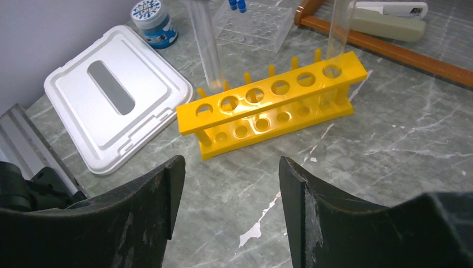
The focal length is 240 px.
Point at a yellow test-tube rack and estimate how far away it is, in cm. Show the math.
Location: (280, 104)
Edge pixels: (179, 130), (366, 72)
Apparent size = √((366 - 179)² + (130 - 72)²) = 196 px
True size ≈ 22.7 cm
Distance = focal length × true size / apparent size = 240 × 22.7 / 196 = 27.8 cm
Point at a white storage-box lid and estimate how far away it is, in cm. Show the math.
Location: (117, 90)
Edge pixels: (69, 134), (159, 55)
Apparent size = √((159 - 69)² + (134 - 55)²) = 120 px
True size ≈ 21.3 cm
Distance = focal length × true size / apparent size = 240 × 21.3 / 120 = 42.6 cm
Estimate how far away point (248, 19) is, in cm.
46.8
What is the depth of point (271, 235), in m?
0.31
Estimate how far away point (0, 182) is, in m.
0.27
